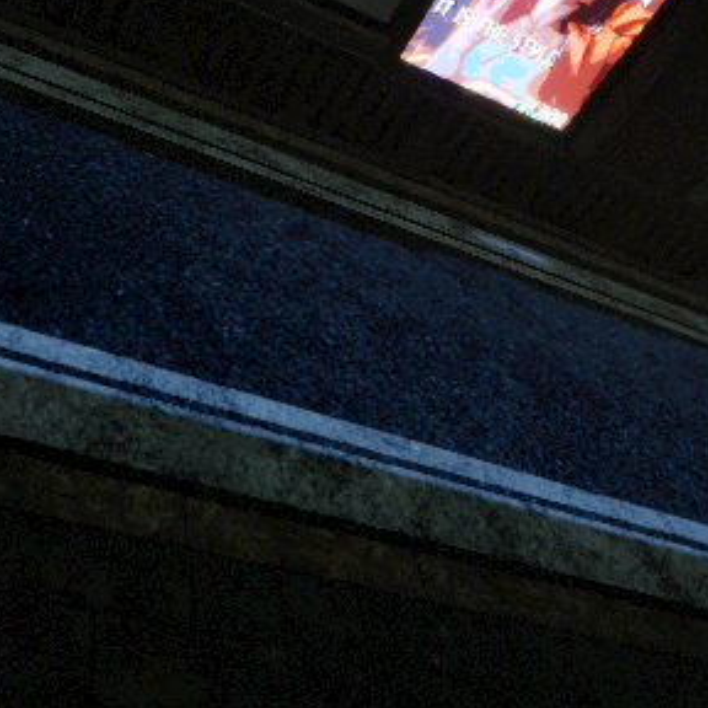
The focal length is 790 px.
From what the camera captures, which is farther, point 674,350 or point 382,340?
point 674,350

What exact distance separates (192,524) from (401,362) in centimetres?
239

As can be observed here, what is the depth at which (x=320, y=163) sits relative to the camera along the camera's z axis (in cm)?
751

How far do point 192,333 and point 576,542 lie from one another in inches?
100

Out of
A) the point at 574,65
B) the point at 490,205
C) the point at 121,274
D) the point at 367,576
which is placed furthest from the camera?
the point at 490,205

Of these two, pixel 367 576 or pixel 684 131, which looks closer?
pixel 367 576

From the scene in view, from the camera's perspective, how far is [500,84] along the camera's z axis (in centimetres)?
810

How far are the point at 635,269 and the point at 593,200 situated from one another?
3.30 feet

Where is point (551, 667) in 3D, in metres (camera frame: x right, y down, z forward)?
(0.89, 1.49, 4.13)

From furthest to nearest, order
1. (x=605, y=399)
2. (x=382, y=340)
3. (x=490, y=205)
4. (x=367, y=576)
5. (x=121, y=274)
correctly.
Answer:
(x=490, y=205), (x=605, y=399), (x=382, y=340), (x=121, y=274), (x=367, y=576)

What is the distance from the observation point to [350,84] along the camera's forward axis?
7.67 m

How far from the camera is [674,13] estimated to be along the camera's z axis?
312 inches

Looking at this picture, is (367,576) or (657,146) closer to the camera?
(367,576)

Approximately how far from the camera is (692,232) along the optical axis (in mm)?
9844

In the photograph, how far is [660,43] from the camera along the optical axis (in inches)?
316

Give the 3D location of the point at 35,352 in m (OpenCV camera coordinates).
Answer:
(-1.58, 0.00, 3.67)

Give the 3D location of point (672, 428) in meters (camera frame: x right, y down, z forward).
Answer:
(2.42, 0.57, 6.97)

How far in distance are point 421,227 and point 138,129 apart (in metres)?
2.79

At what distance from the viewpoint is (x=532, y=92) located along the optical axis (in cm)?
824

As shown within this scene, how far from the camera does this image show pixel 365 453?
4549 mm

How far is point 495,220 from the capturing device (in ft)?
28.3

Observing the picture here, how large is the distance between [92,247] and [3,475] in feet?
6.26

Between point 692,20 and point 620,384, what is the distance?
11.6ft
